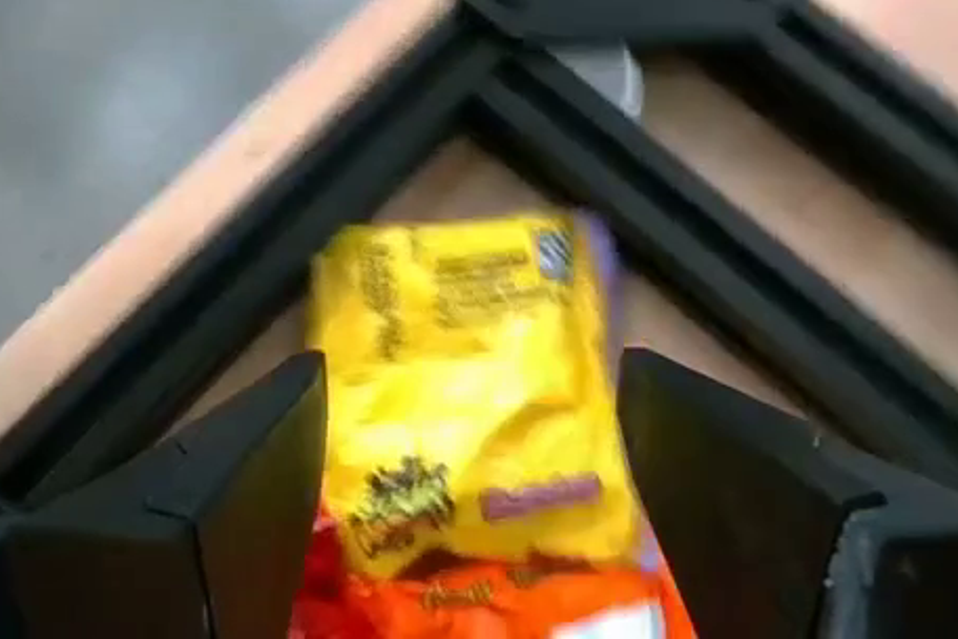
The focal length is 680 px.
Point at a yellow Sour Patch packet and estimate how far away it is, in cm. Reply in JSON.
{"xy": [477, 471], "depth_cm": 13.6}
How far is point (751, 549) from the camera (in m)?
0.071
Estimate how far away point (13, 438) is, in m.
0.134
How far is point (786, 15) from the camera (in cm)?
16.2
